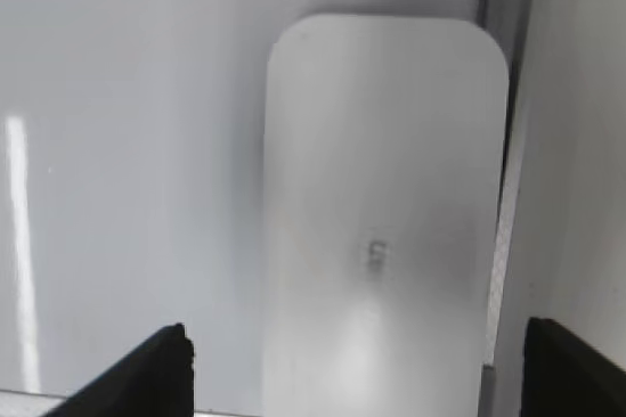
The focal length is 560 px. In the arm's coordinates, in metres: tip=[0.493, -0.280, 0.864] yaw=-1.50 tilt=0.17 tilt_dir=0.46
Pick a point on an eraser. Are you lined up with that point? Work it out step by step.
Eraser: at (381, 251)
Spot straight below the gripper: (361, 296)
Gap right in the image ≈ 0.006 m
Gap up in the image ≈ 0.014 m
Image right, in the arm's axes = (cos(yaw), sin(yaw)) = (cos(-1.50), sin(-1.50)) = (0.071, -0.997)
Image up, in the arm's axes = (-sin(yaw), cos(yaw)) = (0.997, 0.071)
Move = gap right · image right + gap up · image up = 0.006 · (0.071, -0.997) + 0.014 · (0.997, 0.071) = (0.014, -0.005) m
Goal = tip + move = (0.493, -0.280) + (0.014, -0.005) = (0.507, -0.285) m
Distance to move = √(0.014² + (-0.005)²) = 0.015 m
Lined up (within 0.02 m)? 0.015 < 0.02, so yes
